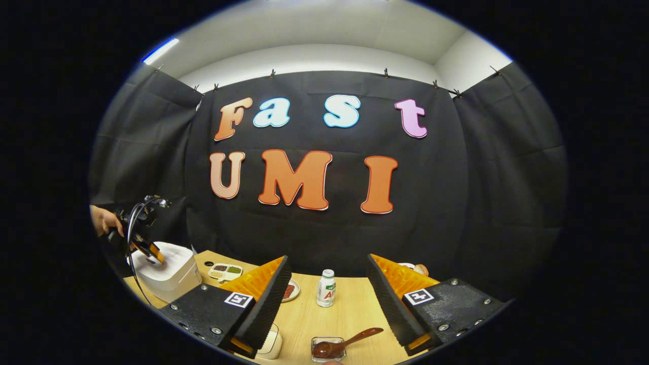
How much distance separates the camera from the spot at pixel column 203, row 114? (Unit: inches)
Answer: 33.5
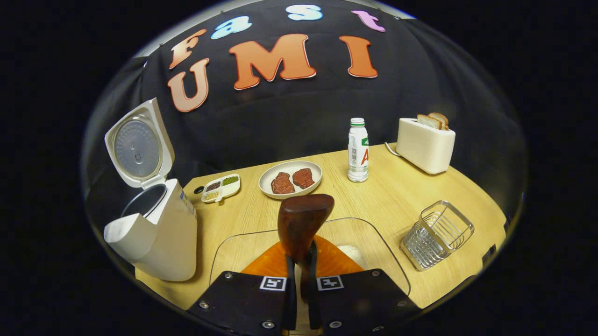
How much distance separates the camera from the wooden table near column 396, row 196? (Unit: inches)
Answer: 13.0
